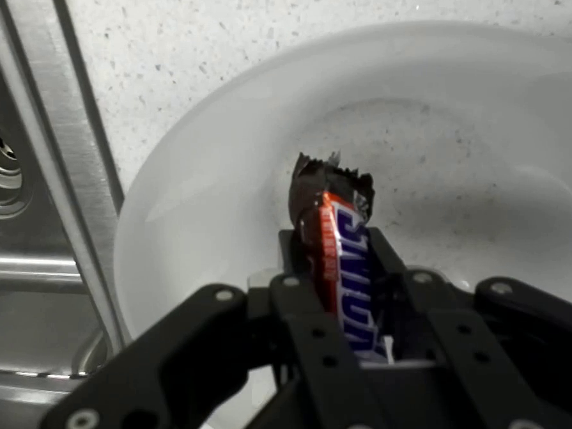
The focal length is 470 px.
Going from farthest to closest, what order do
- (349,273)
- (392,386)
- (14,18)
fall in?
(14,18) > (349,273) > (392,386)

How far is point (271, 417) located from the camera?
0.085 metres

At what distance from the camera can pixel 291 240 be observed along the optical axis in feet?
0.523

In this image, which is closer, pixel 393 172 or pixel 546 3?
pixel 546 3

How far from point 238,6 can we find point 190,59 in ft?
0.106

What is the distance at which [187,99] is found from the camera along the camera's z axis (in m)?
0.222

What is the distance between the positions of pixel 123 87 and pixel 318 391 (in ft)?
0.622

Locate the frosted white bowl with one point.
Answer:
[209, 208]

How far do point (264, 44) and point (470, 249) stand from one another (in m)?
0.140

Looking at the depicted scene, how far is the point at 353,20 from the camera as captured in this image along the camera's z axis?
0.640 feet

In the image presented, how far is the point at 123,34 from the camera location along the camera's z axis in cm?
21.0

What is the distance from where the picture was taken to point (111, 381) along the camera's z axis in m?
0.089

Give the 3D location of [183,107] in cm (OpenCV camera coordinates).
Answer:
(-5.0, -5.2, 22.4)

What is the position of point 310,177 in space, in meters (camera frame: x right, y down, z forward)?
(0.008, -0.013, 0.167)

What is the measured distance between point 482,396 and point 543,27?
0.526 ft

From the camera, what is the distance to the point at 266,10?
19.7 cm

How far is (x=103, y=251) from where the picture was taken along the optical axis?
0.273 m

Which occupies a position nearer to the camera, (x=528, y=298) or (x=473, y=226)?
(x=528, y=298)
